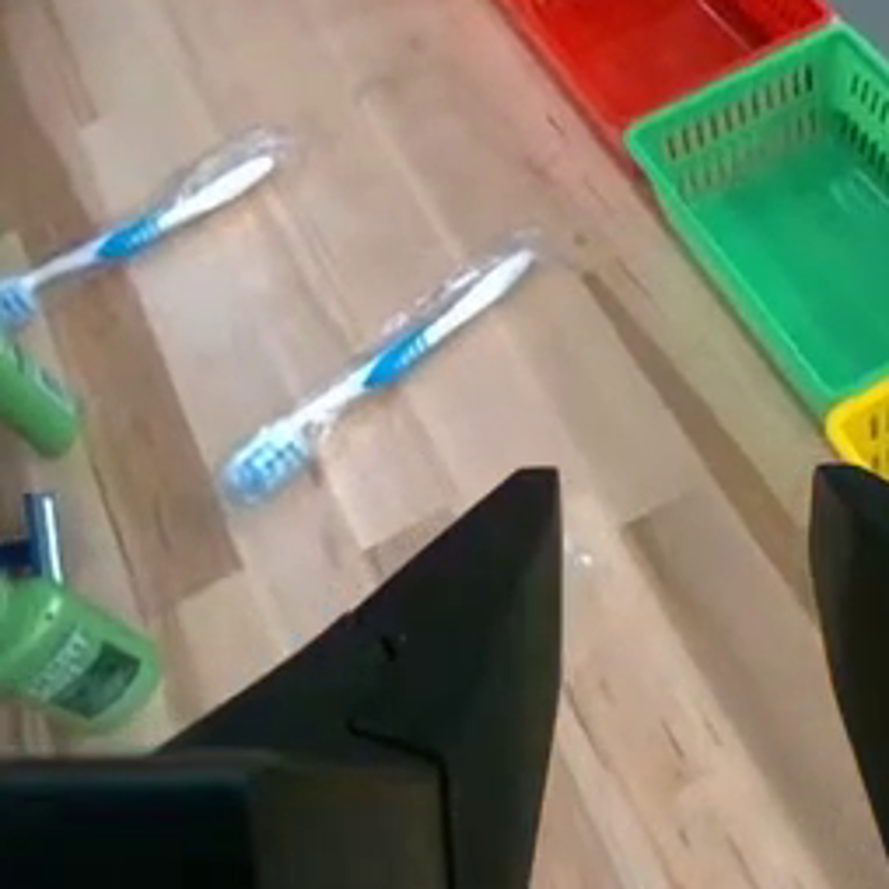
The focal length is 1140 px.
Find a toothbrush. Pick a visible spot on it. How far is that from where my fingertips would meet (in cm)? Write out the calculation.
Where the fingertips would meet: at (705, 504), depth ~ 10.9 cm
Toothbrush: at (274, 456), depth ~ 46.3 cm
Forward = object depth - fingertip depth = 46.3 - 10.9 = 35.4 cm
Right of the fingertips ~ -14.1 cm
Down from the fingertips ~ 4.1 cm
Distance = sqrt(forward**2 + right**2 + down**2) = sqrt(35.4**2 + (-14.1)**2 + 4.1**2) = 38.3 cm
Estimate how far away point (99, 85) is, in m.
0.61
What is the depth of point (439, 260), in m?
0.52
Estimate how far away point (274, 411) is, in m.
0.49
